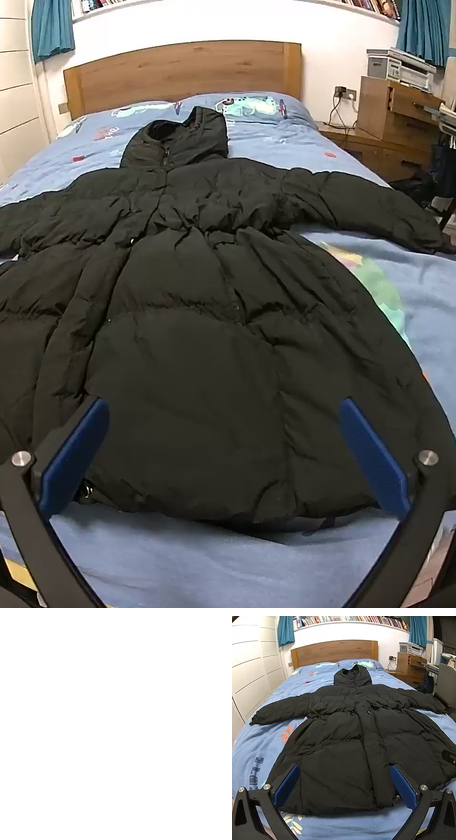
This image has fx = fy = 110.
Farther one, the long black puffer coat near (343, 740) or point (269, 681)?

point (269, 681)

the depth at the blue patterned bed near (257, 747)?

about 32.8cm

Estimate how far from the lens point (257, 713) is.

about 42.7cm

